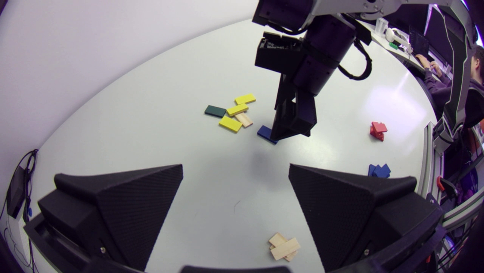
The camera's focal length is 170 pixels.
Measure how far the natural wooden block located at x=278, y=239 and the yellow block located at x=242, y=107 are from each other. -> 9.9 inches.
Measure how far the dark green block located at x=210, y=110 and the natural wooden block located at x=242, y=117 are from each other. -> 2.7 inches.
